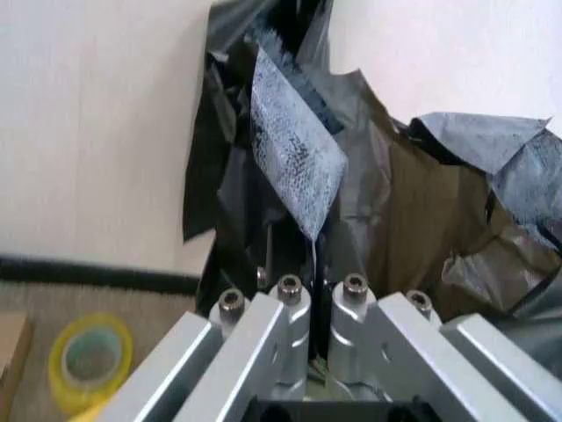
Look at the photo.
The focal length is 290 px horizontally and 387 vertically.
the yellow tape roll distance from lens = 48.9 cm
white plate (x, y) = white plate not visible
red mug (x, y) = not in frame
